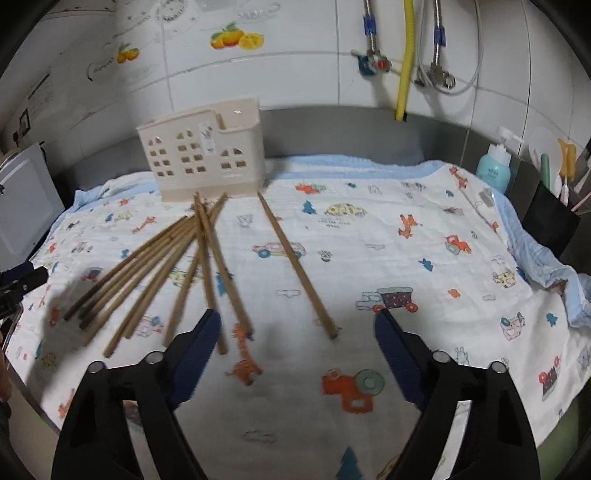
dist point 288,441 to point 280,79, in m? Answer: 0.495 m or so.
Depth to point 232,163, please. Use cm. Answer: That's 30.4 cm.
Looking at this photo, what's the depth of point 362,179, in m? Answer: Depth: 0.367 m.
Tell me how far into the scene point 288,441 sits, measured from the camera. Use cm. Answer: 10.7 cm, roughly.
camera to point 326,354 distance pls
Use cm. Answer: The depth is 15.7 cm.
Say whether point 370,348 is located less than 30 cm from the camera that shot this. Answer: yes
